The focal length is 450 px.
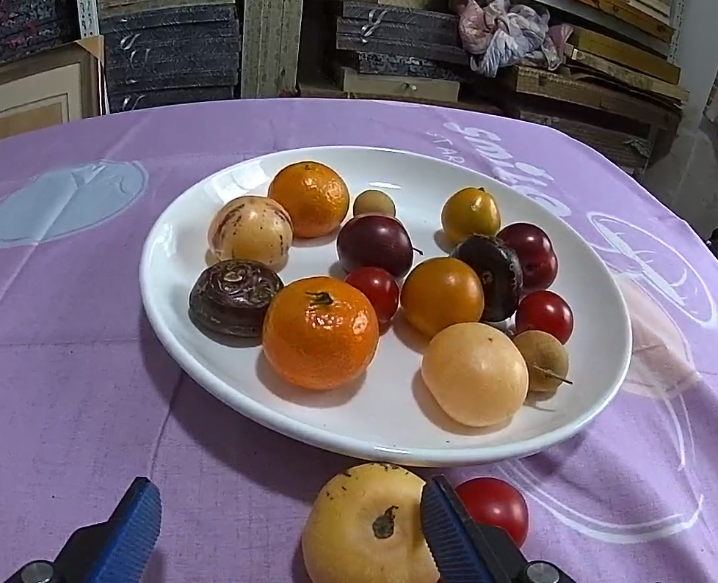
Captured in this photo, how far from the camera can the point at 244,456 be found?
0.162 meters

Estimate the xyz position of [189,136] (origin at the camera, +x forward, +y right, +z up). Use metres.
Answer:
(0.439, -0.172, 0.171)

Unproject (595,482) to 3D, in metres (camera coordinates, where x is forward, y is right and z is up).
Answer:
(0.171, 0.111, -0.080)

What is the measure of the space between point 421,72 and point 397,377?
1.249m

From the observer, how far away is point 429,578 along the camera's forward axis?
0.363 feet

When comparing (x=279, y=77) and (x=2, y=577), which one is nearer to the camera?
(x=2, y=577)

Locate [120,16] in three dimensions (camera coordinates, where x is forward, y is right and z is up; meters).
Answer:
(0.970, -0.614, 0.813)

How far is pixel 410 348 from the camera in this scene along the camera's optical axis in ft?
0.682

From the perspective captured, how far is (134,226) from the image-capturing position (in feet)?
0.943

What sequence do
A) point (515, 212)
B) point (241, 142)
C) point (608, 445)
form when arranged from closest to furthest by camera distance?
point (608, 445) → point (515, 212) → point (241, 142)

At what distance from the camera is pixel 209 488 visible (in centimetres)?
14.9

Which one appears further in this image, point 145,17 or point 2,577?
point 145,17

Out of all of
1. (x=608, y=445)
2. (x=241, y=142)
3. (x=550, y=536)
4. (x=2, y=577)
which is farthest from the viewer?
(x=241, y=142)

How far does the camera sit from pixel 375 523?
0.113 m

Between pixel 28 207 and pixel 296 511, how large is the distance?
1.127 feet

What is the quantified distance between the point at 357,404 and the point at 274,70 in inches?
49.38

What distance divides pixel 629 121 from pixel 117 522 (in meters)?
1.741

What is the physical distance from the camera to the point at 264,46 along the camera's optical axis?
1141 millimetres

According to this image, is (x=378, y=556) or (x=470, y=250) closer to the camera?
(x=378, y=556)

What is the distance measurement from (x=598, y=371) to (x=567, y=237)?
11.4 cm

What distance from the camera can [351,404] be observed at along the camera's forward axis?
0.177m

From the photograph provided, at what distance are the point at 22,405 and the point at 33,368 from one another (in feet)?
0.078

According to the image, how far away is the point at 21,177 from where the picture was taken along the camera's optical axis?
36.3cm
